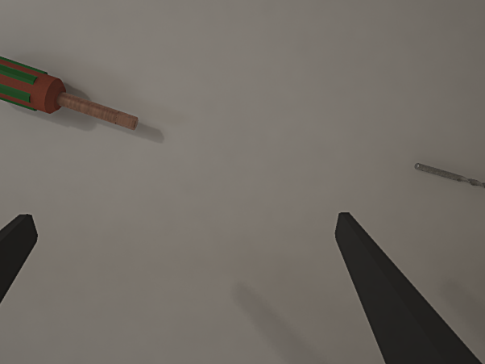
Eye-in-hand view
Using the camera on my hand, how far up or down is the spot at (x=254, y=129) from where I point in mm? Tell me briefly.
That's 6 mm up, gripper frame.
Is it an upward or downward move in the gripper's image to point at the screwdriver @ (x=35, y=89)? Tell me briefly.
It's up.
For a student exercise: find the displacement, in the gripper frame, from the fingertips to the spot at (x=258, y=4). I need it in mm. Reply in plain English.
Roughly 33 mm to the right, 69 mm up and 95 mm forward.
Determine whether the screwdriver @ (x=35, y=89) is positioned to the right of the gripper in the frame. Return a boolean.
False
Is the gripper's aim off the spot at (x=296, y=180) by no more than 30 mm? Return a boolean.
False
Looking at this frame, how far are the fingertips from the drill bit @ (x=447, y=174) in mm? Tell me briefly.
My estimate: 159 mm.
In which lateral direction, left or right, does the spot at (x=254, y=129) sit relative to the gripper? Tell me briefly.
It's right for the spot at (x=254, y=129).
